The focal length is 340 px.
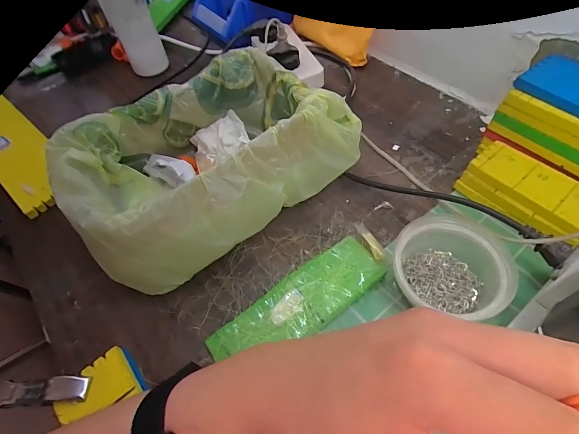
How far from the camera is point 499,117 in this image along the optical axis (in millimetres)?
392

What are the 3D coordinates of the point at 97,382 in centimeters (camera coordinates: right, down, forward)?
(-16.3, 14.0, 28.7)

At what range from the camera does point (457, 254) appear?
347mm

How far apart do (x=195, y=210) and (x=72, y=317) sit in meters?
0.194

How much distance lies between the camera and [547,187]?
1.151ft

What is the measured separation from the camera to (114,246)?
29.1 cm

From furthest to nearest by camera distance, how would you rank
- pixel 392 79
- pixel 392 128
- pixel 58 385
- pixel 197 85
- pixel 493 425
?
pixel 392 79
pixel 392 128
pixel 197 85
pixel 58 385
pixel 493 425

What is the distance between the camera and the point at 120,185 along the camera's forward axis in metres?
0.360

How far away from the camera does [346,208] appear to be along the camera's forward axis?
0.397 metres

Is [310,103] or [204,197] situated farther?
[310,103]

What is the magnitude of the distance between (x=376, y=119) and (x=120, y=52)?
17.50 inches

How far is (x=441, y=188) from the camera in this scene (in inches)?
15.99

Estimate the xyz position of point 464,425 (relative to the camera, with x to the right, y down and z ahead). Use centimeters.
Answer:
(5.7, 6.7, 10.9)

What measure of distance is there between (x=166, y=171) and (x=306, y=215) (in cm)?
16.3

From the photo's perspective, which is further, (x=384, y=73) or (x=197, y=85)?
(x=384, y=73)

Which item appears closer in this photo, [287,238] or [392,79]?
[287,238]

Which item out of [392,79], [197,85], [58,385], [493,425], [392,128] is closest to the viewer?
[493,425]

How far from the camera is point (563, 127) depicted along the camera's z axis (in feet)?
1.124

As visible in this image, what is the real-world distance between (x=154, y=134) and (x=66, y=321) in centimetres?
22.3

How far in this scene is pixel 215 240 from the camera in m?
0.333

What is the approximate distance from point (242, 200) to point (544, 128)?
0.326 metres

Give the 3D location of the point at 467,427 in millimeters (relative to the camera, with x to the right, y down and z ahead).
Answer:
(57, 68, 109)

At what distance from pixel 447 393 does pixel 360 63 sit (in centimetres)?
53.2
